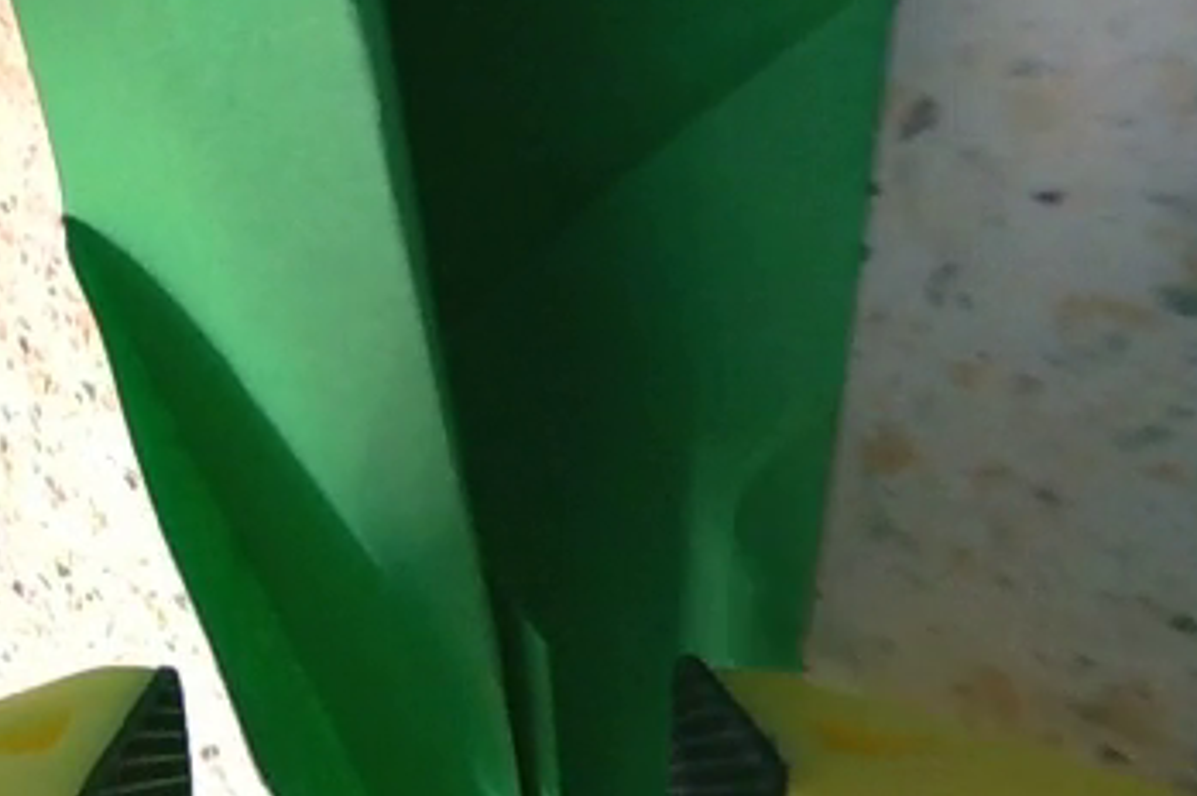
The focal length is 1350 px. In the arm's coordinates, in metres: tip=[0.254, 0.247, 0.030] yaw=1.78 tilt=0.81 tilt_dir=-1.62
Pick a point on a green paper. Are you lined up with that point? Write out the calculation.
Green paper: pixel (454, 5)
Going straight down, the gripper lands at: (618, 614)
Gap right in the image ≈ -0.016 m
Gap up in the image ≈ 0.046 m
Image right, in the arm's axes = (cos(yaw), sin(yaw)) = (cos(1.78), sin(1.78)) = (-0.208, 0.978)
Image up, in the arm's axes = (-sin(yaw), cos(yaw)) = (-0.978, -0.208)
Move = gap right × image right + gap up × image up = -0.016 × (-0.208, 0.978) + 0.046 × (-0.978, -0.208) = (-0.042, -0.025) m
Goal = tip + move = (0.254, 0.247) + (-0.042, -0.025) = (0.212, 0.222) m
Length of the move = √((-0.042)² + (-0.025)²) = 0.049 m
Lined up (within 0.02 m)? 0.049 ≥ 0.02, so no
